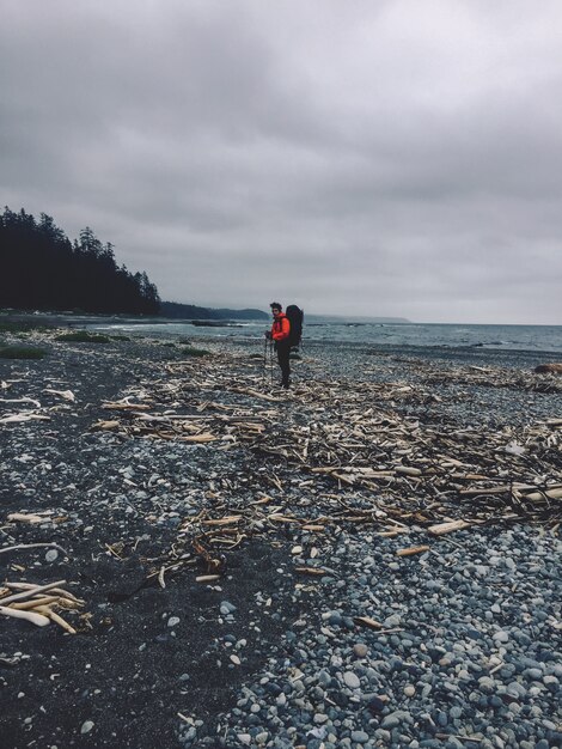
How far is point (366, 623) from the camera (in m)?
5.059
